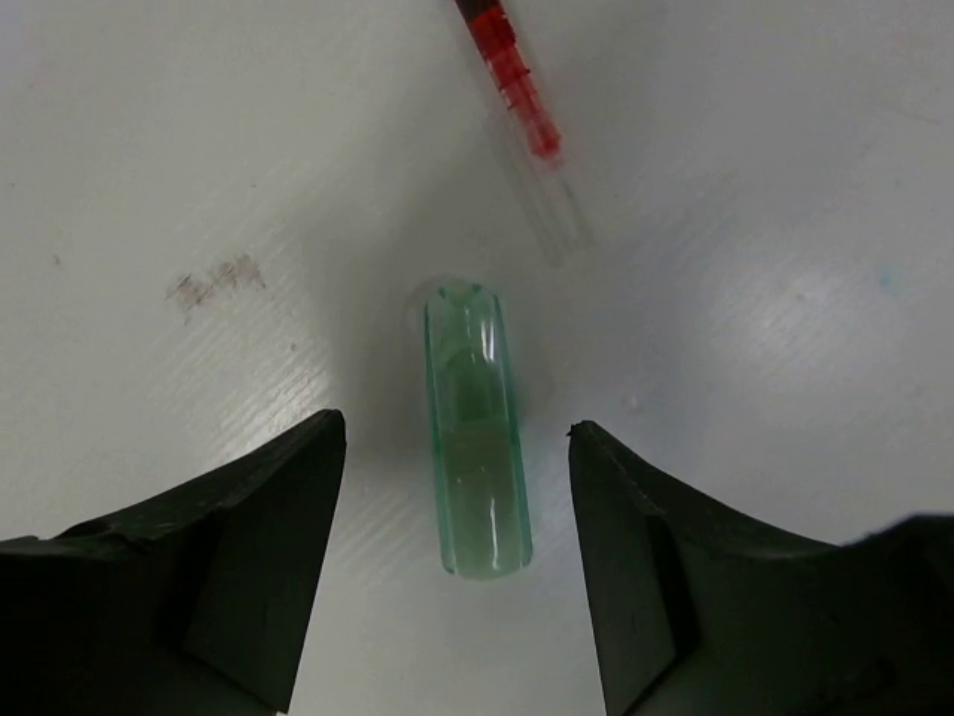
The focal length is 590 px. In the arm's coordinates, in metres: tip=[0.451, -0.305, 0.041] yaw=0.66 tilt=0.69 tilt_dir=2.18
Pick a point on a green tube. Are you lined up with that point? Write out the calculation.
Green tube: at (477, 433)
Spot straight below the gripper: (453, 415)
Gap right in the picture ≈ 0.007 m
Gap up in the picture ≈ -0.006 m
Picture right, in the arm's axes = (cos(yaw), sin(yaw)) = (cos(0.66), sin(0.66)) = (0.790, 0.613)
Picture up, in the arm's axes = (-sin(yaw), cos(yaw)) = (-0.613, 0.790)
Move = gap right * picture right + gap up * picture up = 0.007 * (0.790, 0.613) + (-0.006) * (-0.613, 0.790) = (0.009, 0.000) m
Goal = tip + move = (0.451, -0.305) + (0.009, 0.000) = (0.460, -0.305) m
Distance to move = sqrt(0.009^2 + 0.000^2) = 0.009 m
Lined up (within 0.02 m)? 0.009 < 0.02, so yes
